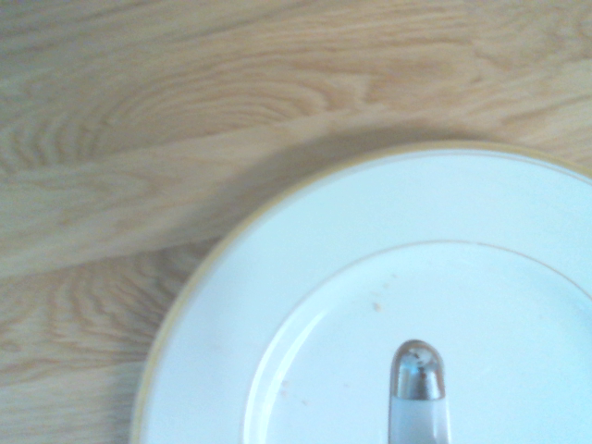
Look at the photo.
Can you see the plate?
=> Yes
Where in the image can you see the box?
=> This photo doesn't show any box.
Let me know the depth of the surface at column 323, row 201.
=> About 233 mm
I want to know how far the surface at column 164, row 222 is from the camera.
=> About 264 mm
